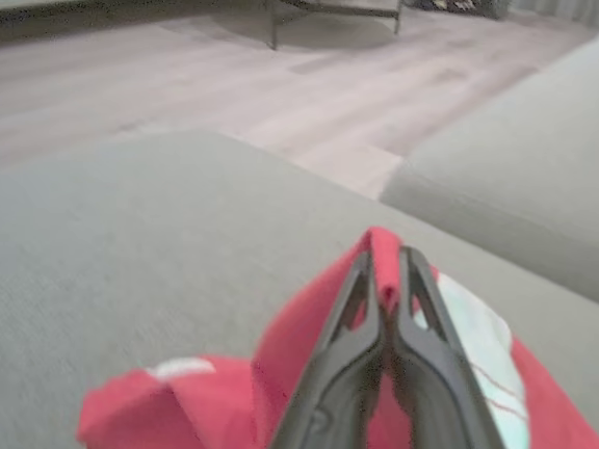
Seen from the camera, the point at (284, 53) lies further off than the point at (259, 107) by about 0.481 meters.
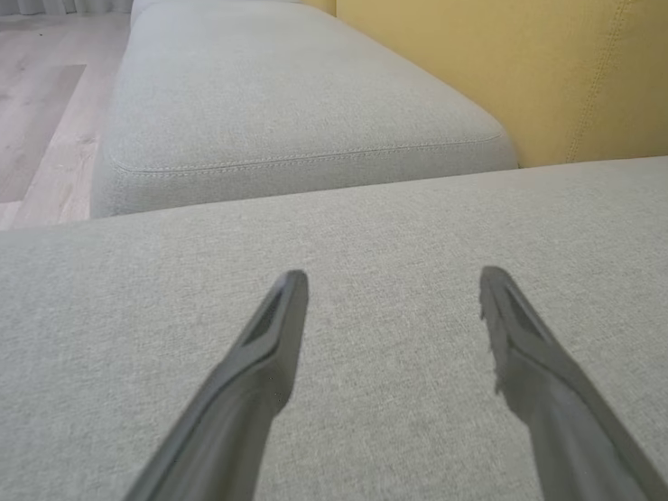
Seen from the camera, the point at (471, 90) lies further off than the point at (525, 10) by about 0.150 meters.
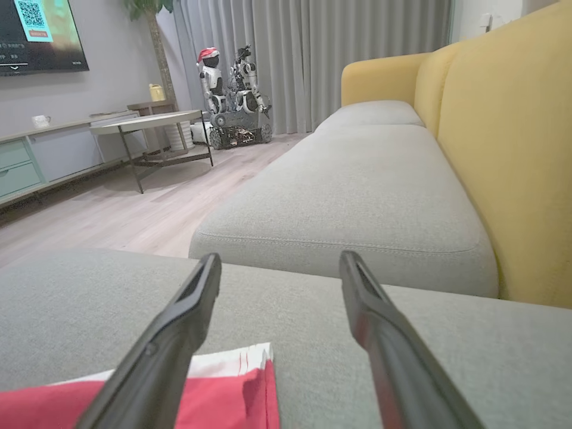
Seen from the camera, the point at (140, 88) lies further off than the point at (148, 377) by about 3.023 meters.
